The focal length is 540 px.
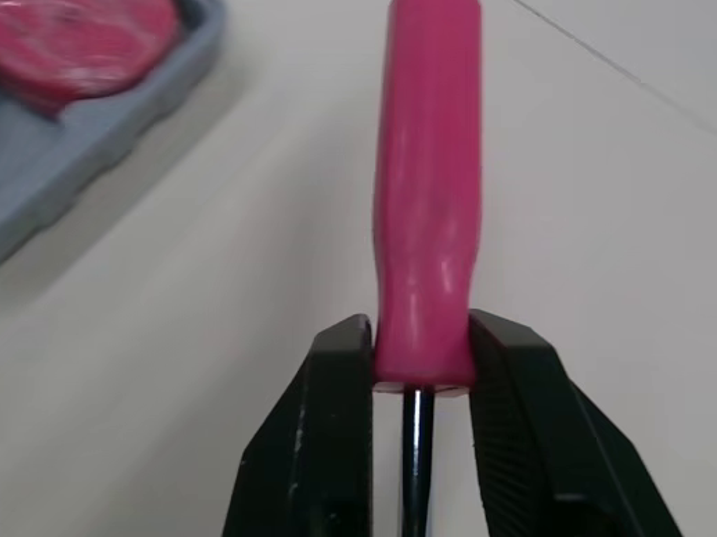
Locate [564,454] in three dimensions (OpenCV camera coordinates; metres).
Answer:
(0.024, 0.021, 0.060)

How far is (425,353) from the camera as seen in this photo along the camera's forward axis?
0.090 metres

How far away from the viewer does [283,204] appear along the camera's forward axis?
0.184 m

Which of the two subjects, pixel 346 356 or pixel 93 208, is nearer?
pixel 346 356

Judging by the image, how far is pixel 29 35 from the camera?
160 millimetres

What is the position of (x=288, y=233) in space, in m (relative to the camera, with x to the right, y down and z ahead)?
(-0.023, -0.011, 0.181)

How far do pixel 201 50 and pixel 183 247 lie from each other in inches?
2.47

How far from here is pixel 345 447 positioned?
0.204ft

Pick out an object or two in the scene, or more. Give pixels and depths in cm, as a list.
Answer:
- pink-handled screwdriver (428, 172): 9.9 cm

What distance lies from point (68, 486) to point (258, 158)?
0.373 ft

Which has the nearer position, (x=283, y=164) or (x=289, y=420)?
(x=289, y=420)

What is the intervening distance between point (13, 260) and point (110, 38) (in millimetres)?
72

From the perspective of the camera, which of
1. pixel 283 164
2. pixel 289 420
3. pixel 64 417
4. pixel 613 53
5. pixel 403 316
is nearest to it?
pixel 289 420

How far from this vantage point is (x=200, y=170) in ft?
0.598

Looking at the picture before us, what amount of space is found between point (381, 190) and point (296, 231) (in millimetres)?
83

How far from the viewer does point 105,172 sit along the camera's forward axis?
0.174m

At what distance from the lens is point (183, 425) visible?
15.1 cm

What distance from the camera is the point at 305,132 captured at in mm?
197
